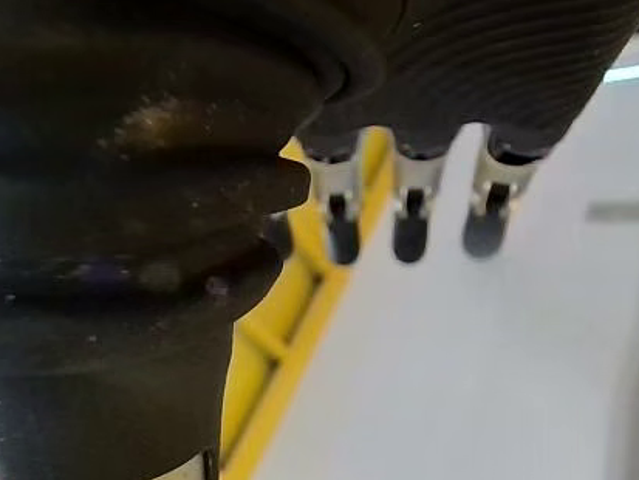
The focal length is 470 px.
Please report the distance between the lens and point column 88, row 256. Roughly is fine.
5 centimeters.
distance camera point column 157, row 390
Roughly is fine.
6 centimeters.
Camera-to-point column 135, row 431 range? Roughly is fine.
6 centimeters.
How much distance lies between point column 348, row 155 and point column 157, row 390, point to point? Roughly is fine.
8 centimeters.
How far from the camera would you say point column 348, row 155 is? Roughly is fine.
12 centimeters.
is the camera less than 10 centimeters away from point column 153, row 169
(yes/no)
Yes.
